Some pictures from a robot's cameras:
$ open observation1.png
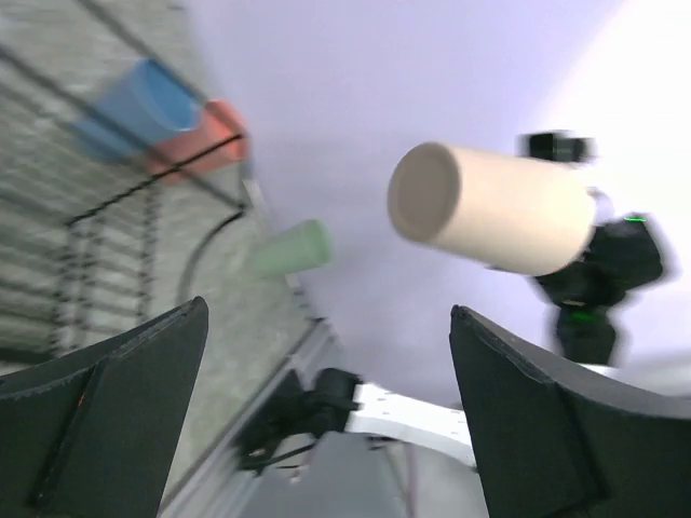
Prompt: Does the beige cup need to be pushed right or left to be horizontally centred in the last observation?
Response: left

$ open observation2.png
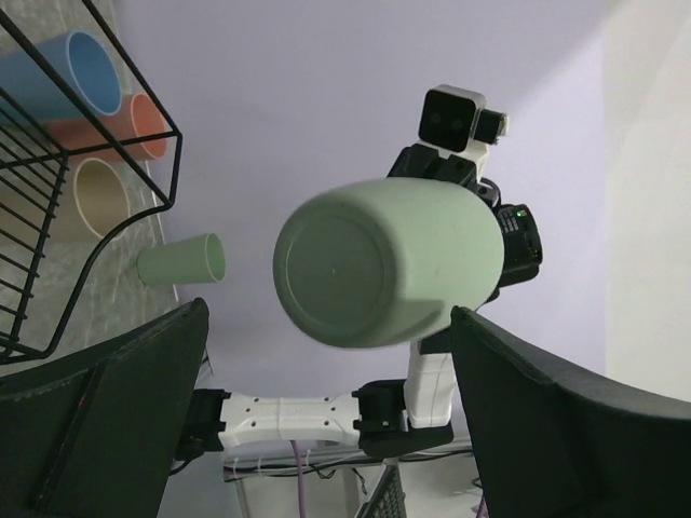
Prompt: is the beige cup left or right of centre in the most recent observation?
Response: left

